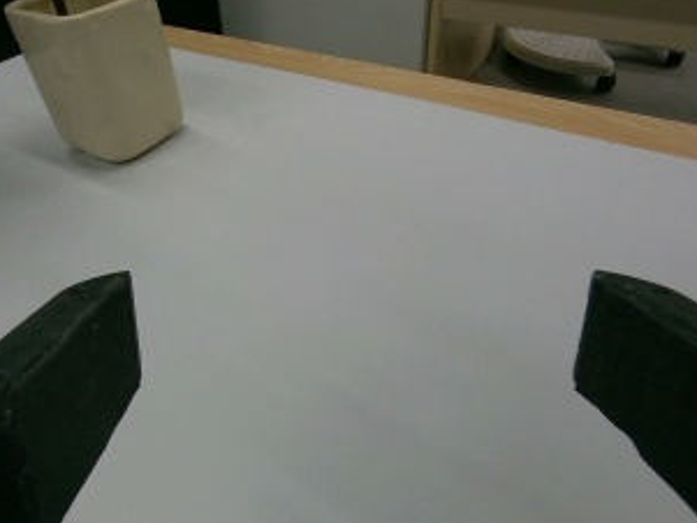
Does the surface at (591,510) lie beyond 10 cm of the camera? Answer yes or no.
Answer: yes
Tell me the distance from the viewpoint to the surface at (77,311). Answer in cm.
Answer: approximately 7.4 cm
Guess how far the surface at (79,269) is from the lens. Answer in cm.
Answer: approximately 28.6 cm
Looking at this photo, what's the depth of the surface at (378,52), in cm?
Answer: approximately 154.9 cm
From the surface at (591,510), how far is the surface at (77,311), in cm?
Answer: approximately 19.0 cm
